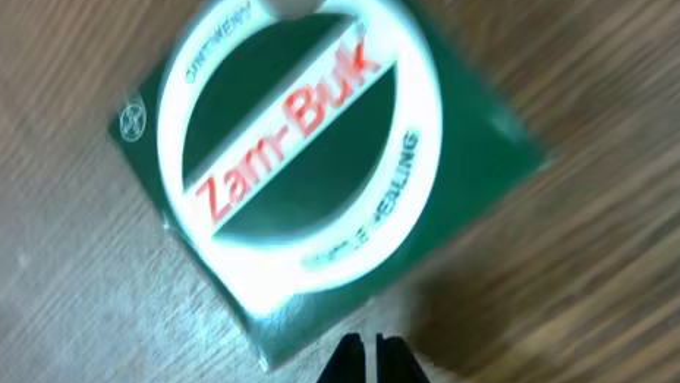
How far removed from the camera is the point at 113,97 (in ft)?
0.45

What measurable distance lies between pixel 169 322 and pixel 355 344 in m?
0.07

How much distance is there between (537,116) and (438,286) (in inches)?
1.61

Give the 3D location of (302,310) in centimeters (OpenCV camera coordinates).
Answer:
(-0.7, 2.2, 8.9)

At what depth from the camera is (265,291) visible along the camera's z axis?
0.297 feet

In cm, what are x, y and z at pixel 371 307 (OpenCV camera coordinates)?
(0.7, 2.6, 10.9)

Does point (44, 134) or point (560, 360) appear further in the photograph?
point (44, 134)

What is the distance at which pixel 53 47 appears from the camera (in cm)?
14.7

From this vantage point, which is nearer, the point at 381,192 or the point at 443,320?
the point at 381,192

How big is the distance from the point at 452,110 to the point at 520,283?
4.1 cm

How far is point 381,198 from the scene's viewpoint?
0.08 metres

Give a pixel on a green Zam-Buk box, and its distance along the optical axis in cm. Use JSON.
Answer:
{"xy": [315, 156], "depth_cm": 8.2}

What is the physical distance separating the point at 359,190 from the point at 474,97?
24 millimetres

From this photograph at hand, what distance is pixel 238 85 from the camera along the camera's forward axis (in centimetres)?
8.7

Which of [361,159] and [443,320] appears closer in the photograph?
[361,159]

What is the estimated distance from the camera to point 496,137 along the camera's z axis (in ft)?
0.24

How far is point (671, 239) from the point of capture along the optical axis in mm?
81

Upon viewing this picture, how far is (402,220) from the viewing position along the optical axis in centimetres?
7.8
